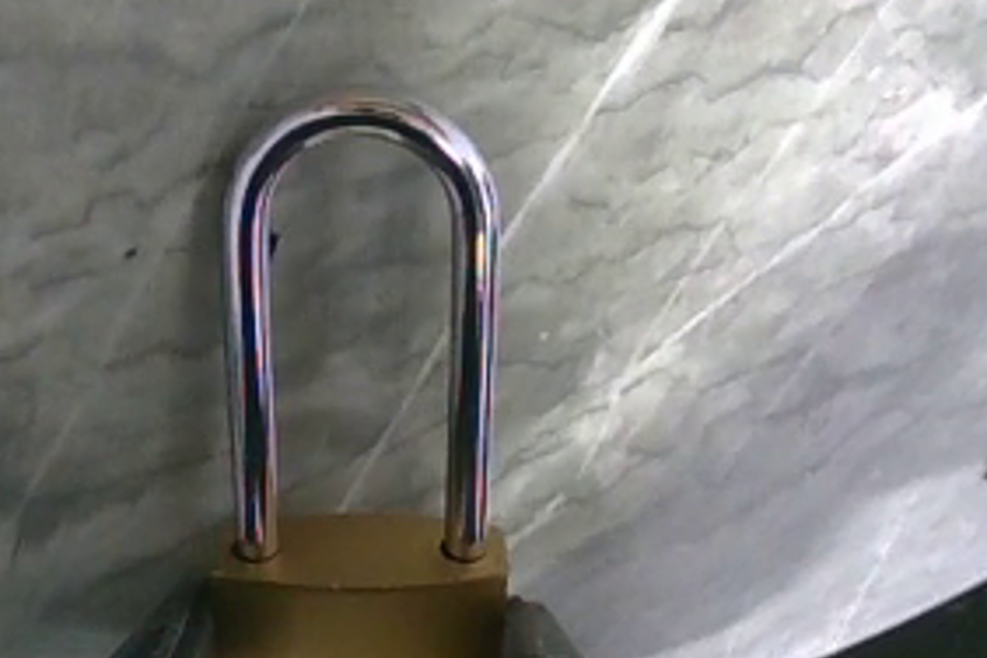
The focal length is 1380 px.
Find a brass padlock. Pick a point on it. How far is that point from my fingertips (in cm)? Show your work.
Where the fingertips would meet: at (371, 623), depth ≈ 14.9 cm
Brass padlock: at (355, 624), depth ≈ 13.1 cm
Ahead = object depth − fingertip depth = 13.1 − 14.9 = -1.8 cm
Right of the fingertips ≈ -0.1 cm
Down from the fingertips ≈ -0.2 cm
Total distance = √(ahead² + right² + down²) = √((-1.8)² + (-0.1)² + (-0.2)²) = 1.8 cm
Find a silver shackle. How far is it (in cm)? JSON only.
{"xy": [435, 138], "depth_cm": 11.8}
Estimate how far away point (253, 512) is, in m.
0.137
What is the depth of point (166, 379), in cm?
12.8
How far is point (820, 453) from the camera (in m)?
0.226
